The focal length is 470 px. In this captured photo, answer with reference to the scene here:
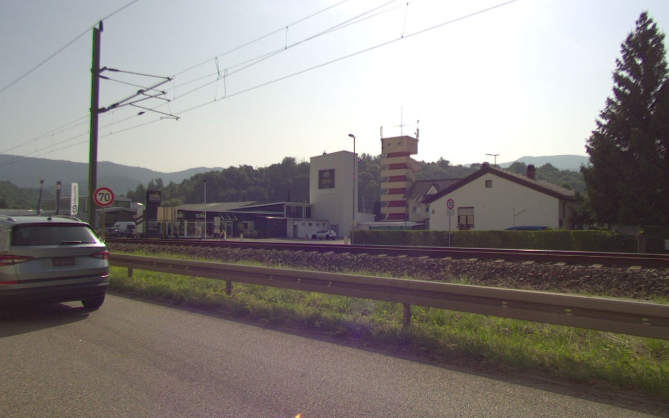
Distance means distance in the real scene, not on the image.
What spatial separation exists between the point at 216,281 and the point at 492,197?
27.0 meters

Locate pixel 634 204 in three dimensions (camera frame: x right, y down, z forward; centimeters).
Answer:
(1586, -23, 2460)

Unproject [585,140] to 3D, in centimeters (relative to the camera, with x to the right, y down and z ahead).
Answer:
(1570, -412, 2918)

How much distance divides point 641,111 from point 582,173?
4411mm

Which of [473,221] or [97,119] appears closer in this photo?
[97,119]

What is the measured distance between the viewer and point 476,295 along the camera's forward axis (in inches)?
319

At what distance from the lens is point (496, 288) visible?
8789 mm

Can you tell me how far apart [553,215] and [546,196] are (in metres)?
1.25

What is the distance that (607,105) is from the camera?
93.3 feet

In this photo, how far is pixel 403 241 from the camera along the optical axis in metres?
29.2

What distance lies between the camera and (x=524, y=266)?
1003cm

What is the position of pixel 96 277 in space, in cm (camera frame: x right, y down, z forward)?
(-313, 87, 612)

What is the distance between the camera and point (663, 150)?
25.7m

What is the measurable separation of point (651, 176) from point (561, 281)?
69.5 ft

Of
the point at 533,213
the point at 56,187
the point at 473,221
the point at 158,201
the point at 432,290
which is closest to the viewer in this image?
the point at 432,290

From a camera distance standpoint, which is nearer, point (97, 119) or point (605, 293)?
point (605, 293)

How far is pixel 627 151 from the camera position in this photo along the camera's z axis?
27.6m

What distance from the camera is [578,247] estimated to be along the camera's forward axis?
22332mm

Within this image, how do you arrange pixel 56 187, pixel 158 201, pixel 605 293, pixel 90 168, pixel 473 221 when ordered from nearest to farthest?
pixel 605 293 < pixel 90 168 < pixel 473 221 < pixel 158 201 < pixel 56 187

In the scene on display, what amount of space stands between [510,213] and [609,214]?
6305 mm

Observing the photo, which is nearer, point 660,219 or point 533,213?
point 660,219

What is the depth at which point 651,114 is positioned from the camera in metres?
26.7

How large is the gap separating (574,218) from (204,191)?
32036mm
